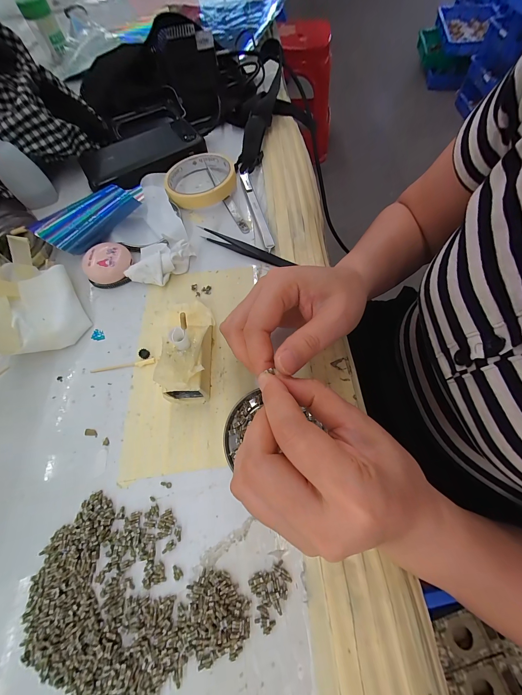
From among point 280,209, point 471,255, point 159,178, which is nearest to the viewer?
point 471,255

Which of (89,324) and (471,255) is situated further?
(89,324)

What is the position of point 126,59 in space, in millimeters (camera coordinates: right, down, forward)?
(-196, -418, 380)

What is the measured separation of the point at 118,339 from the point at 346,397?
220 mm

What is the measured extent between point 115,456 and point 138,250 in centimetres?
21.8

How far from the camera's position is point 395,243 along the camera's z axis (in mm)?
282

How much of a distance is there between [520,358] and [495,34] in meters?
2.386

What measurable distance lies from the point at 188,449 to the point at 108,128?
17.74 inches

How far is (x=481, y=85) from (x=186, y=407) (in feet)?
7.802

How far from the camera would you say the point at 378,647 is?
0.153 metres

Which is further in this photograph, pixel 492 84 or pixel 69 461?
pixel 492 84

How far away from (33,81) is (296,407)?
1.606 ft

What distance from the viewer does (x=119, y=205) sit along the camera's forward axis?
276mm

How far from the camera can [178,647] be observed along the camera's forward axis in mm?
160

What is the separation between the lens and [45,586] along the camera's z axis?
6.93 inches

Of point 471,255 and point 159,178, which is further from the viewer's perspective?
point 159,178

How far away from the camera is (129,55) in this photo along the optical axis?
0.379 m

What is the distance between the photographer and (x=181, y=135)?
0.347 m

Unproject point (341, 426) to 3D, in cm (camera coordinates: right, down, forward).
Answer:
(4.5, 4.4, 14.6)

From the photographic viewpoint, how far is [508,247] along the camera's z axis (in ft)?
0.573

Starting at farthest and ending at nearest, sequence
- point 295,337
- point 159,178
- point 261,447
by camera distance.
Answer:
point 159,178
point 295,337
point 261,447

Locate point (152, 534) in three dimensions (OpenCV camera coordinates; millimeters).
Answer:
(-77, 133, 186)

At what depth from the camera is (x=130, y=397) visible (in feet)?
0.757
